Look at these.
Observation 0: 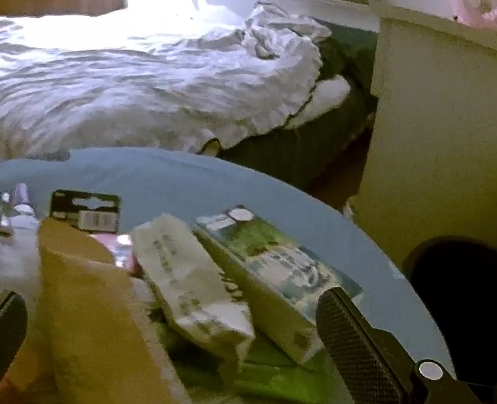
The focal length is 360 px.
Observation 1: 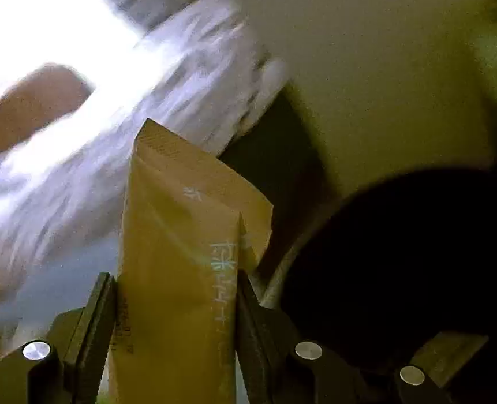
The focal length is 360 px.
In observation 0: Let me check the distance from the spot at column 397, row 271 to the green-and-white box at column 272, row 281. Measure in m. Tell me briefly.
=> That's roughly 0.140 m.
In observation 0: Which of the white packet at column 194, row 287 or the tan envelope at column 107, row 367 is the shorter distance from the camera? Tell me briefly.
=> The tan envelope is nearer.
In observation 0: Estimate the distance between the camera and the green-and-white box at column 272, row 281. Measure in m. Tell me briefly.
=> Its depth is about 0.205 m.
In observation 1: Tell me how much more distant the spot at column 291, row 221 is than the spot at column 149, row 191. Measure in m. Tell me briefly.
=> Around 0.914 m deeper.
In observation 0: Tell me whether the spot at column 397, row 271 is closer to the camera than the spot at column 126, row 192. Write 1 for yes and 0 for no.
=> 1
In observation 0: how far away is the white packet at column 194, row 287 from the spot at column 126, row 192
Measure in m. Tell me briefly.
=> Estimated: 0.177 m.
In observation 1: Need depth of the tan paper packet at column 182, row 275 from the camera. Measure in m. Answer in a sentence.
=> The camera is 0.103 m from the tan paper packet at column 182, row 275.
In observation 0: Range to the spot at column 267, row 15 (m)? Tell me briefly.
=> Maybe 1.588 m.
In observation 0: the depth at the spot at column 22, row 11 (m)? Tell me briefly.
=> About 1.769 m.
